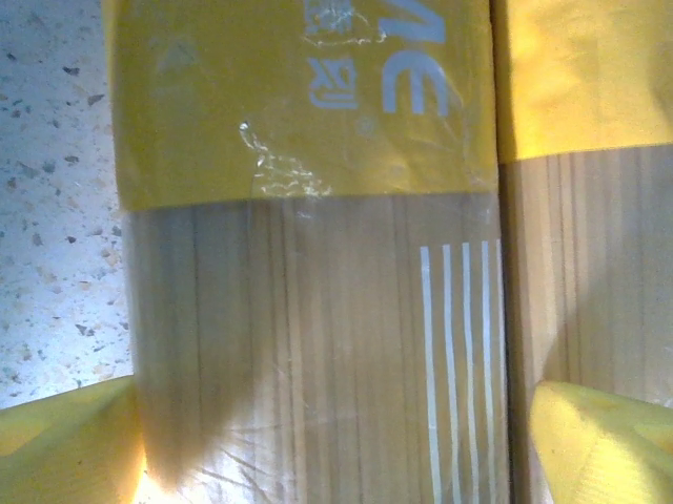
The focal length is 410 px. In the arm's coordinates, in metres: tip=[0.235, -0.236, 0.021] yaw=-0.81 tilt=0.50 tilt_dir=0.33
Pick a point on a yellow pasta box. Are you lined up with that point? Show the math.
Yellow pasta box: pixel (315, 315)
Spot straight below the gripper: (342, 401)
Error right in the picture ≈ -0.008 m
Error up in the picture ≈ 0.022 m
Picture right, in the arm's axes = (cos(yaw), sin(yaw)) = (cos(-0.81), sin(-0.81)) = (0.689, -0.724)
Picture up, in the arm's axes = (-sin(yaw), cos(yaw)) = (0.724, 0.689)
Move = error right × picture right + error up × picture up = -0.008 × (0.689, -0.724) + 0.022 × (0.724, 0.689) = (0.010, 0.021) m
Target = tip + move = (0.235, -0.236) + (0.010, 0.021) = (0.245, -0.215) m
Distance to move = √(0.010² + 0.021²) = 0.023 m
Lined up (within 0.02 m)? 0.023 ≥ 0.02, so no
